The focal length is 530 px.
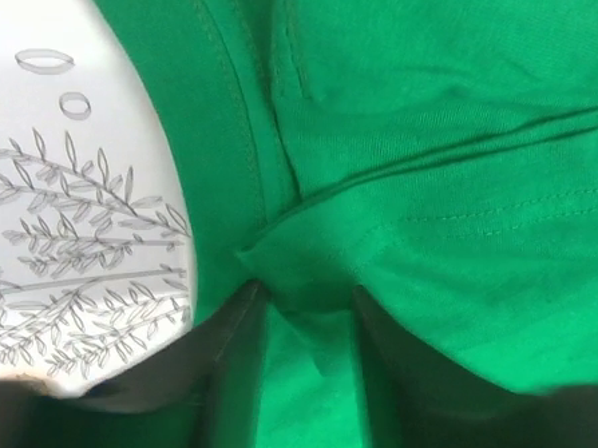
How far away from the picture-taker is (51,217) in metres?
0.14

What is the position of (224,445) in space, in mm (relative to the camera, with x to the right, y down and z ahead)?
(-11, 33, 79)

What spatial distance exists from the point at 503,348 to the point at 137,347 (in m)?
0.13

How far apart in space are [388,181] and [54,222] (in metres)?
0.09

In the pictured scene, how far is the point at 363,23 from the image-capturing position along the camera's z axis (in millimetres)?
100

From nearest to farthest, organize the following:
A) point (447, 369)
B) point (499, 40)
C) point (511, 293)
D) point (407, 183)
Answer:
point (447, 369) → point (499, 40) → point (407, 183) → point (511, 293)

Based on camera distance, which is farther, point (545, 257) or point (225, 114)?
point (545, 257)

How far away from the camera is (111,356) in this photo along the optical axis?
6.35 inches

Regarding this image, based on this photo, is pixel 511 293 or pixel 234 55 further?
pixel 511 293

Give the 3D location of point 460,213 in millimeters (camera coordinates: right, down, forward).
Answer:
(45, -3, 144)

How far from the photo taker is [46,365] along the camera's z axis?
15.8 cm

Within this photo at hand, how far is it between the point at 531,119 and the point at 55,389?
0.527 ft

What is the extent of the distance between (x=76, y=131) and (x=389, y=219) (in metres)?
0.08

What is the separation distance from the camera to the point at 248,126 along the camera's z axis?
0.13m

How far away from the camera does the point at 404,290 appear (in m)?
0.16

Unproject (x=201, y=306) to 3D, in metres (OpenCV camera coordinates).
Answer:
(-0.029, 0.025, 0.157)

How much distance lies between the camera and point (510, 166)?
0.459 ft

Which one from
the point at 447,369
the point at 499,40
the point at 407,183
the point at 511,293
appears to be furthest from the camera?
the point at 511,293

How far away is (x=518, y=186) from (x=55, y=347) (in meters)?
0.14

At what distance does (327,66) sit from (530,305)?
0.12 m

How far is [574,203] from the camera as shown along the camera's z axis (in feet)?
0.47

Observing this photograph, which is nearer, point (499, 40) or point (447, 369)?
point (447, 369)

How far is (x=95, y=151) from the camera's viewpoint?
0.13m
